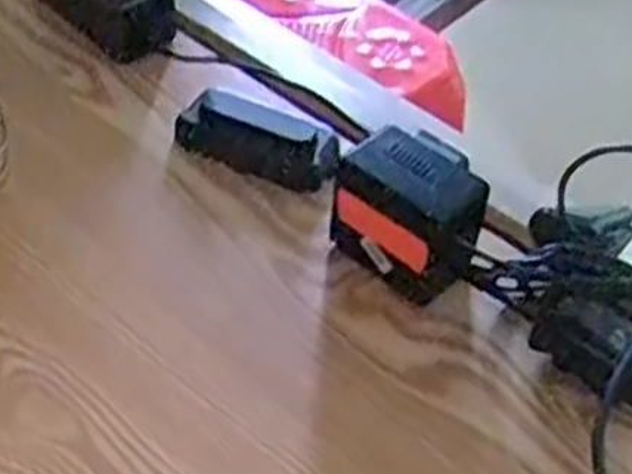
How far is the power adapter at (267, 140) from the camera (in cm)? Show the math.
Edges: (179, 112), (334, 172)
Real span: about 11.0 cm
Span in the image = sqrt((334 - 179)^2 + (172 - 112)^2) = 166 px
Focal length: about 990 px
Distance from the camera = focal length * real span / span in the image = 990 * 11.0 / 166 = 65.6 cm
